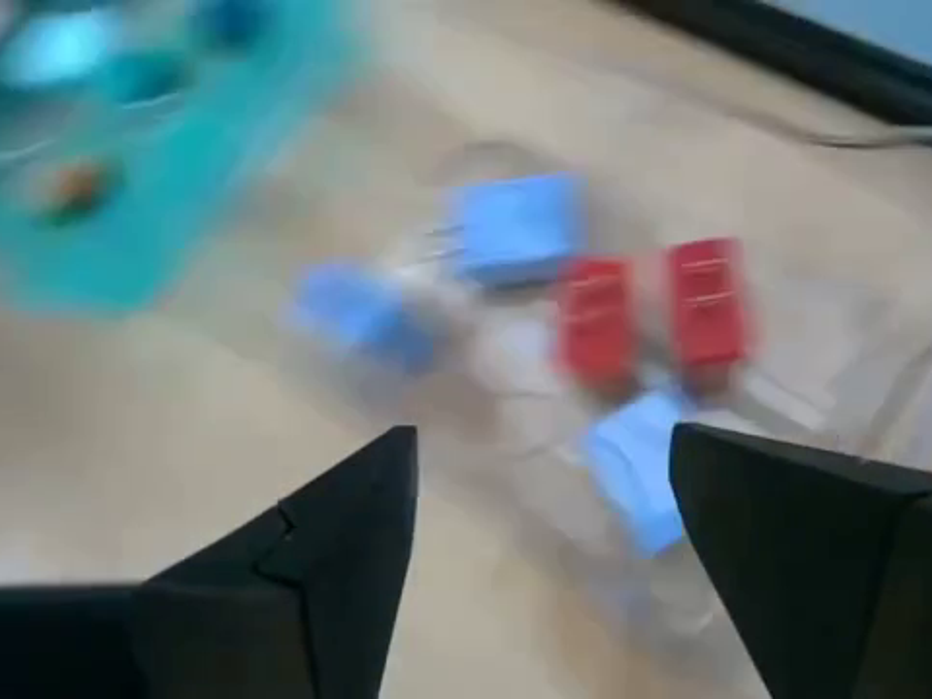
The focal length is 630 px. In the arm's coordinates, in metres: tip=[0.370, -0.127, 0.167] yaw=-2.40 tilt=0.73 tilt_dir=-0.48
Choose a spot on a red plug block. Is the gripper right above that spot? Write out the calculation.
Red plug block: pixel (703, 261)
Going straight down, the gripper lands at: (634, 508)
Gap right in the image ≈ 0.034 m
Gap up in the image ≈ 0.086 m
Image right, in the arm's axes = (cos(yaw), sin(yaw)) = (cos(-2.40), sin(-2.40)) = (-0.737, -0.675)
Image up, in the arm's axes = (-sin(yaw), cos(yaw)) = (0.675, -0.737)
Move = gap right × image right + gap up × image up = 0.034 × (-0.737, -0.675) + 0.086 × (0.675, -0.737) = (0.033, -0.086) m
New position = tip + move = (0.370, -0.127) + (0.033, -0.086) = (0.403, -0.213) m
Length of the move = √(0.033² + (-0.086)²) = 0.092 m
Lined up (within 0.02 m)? 0.092 ≥ 0.02, so no
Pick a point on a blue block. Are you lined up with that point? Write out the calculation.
Blue block: pixel (515, 214)
Going straight down, the gripper lands at: (634, 508)
Gap right in the image ≈ -0.045 m
Gap up in the image ≈ 0.133 m
Image right, in the arm's axes = (cos(yaw), sin(yaw)) = (cos(-2.40), sin(-2.40)) = (-0.737, -0.675)
Image up, in the arm's axes = (-sin(yaw), cos(yaw)) = (0.675, -0.737)
Move = gap right × image right + gap up × image up = -0.045 × (-0.737, -0.675) + 0.133 × (0.675, -0.737) = (0.123, -0.068) m
New position = tip + move = (0.370, -0.127) + (0.123, -0.068) = (0.493, -0.195) m
Length of the move = √(0.123² + (-0.068)²) = 0.141 m
Lined up (within 0.02 m)? 0.141 ≥ 0.02, so no
